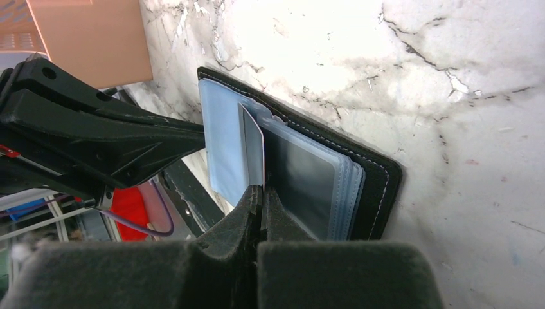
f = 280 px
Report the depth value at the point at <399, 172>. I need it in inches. Around 3.9 in.
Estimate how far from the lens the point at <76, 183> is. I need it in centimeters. 20.3 cm or so.
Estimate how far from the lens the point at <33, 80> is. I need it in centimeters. It's about 16.9 cm away.
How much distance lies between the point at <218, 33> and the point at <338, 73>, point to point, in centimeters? Straight line: 9.8 cm.
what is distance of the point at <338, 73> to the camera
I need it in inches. Its depth is about 4.3 in.
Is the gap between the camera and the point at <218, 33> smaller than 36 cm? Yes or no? Yes
